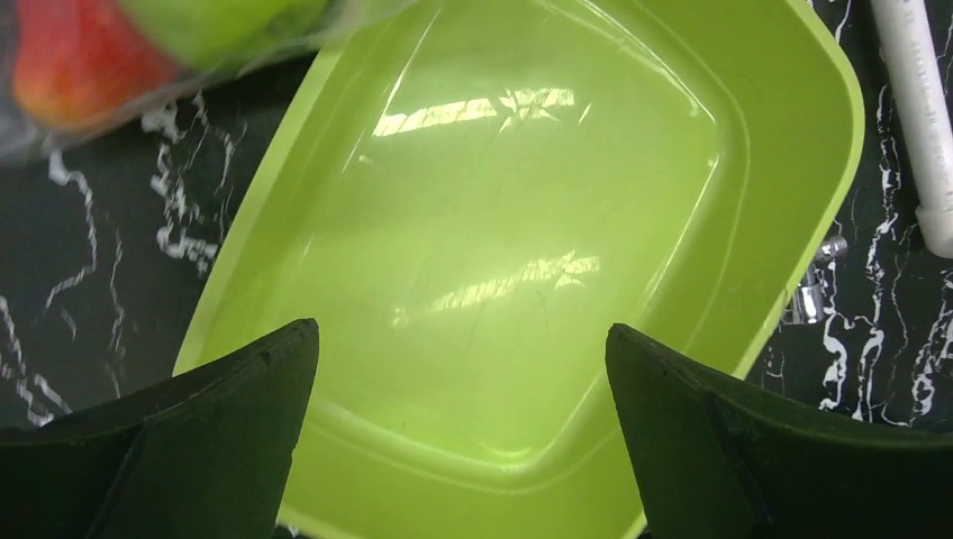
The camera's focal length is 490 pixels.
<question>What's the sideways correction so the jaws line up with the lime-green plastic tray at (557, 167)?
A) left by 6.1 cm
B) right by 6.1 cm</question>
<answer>B</answer>
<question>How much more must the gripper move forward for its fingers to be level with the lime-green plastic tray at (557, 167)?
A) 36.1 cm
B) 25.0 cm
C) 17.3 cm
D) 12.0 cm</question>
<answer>C</answer>
